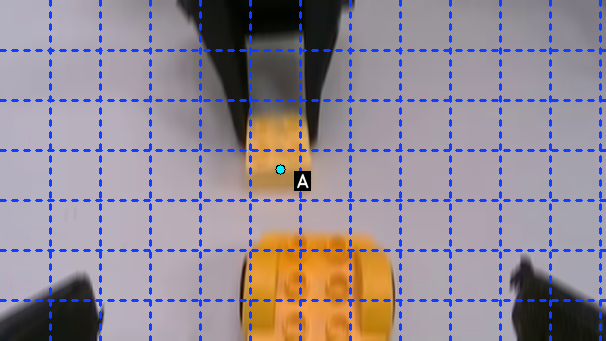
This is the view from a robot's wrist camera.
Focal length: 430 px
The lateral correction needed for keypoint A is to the left.
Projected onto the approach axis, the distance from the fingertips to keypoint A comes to 115 millimeters.
